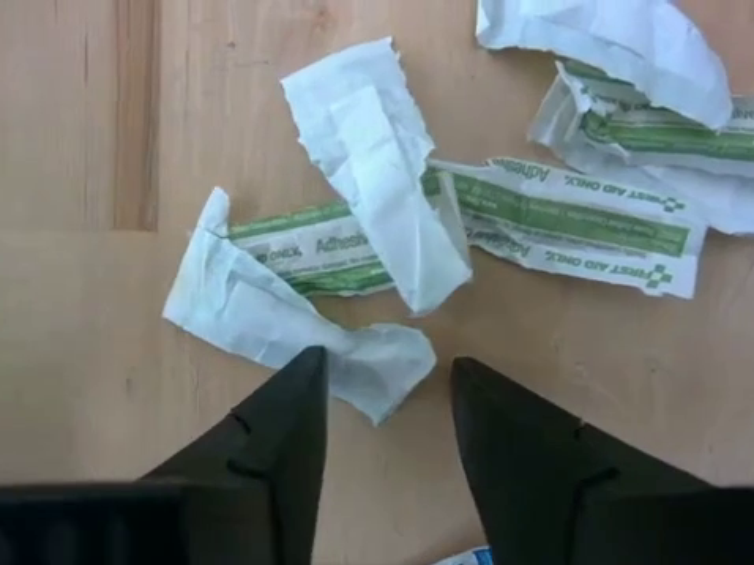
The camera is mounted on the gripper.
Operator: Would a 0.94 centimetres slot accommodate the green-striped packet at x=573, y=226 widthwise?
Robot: no
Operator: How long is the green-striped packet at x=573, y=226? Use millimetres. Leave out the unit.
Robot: 47
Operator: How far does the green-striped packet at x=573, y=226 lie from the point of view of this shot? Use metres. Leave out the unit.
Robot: 0.101
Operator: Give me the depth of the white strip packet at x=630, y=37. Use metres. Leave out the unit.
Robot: 0.094
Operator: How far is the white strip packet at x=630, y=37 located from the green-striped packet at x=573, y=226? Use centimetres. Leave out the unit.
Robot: 3.6
